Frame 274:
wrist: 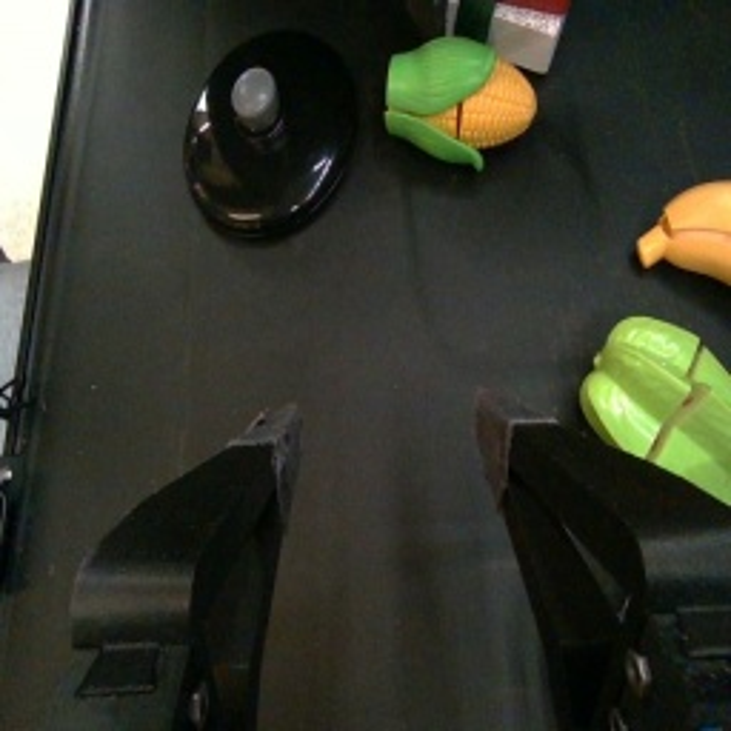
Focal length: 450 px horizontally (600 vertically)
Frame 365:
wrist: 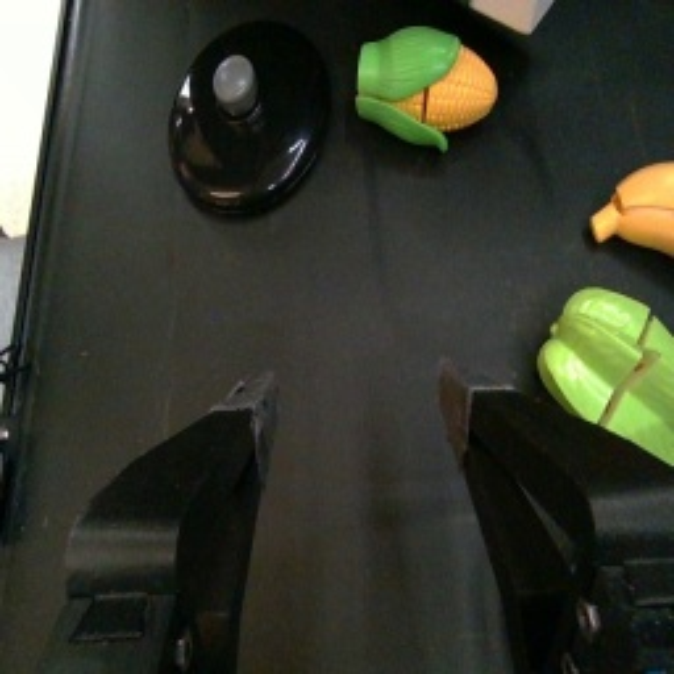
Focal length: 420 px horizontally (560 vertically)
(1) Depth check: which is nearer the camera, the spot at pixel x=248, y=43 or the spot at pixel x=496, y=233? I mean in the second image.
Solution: spot at pixel x=496, y=233
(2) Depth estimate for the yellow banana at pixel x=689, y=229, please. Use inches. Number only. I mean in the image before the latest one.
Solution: 8
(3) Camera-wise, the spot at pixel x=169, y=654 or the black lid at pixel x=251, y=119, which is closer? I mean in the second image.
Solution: spot at pixel x=169, y=654
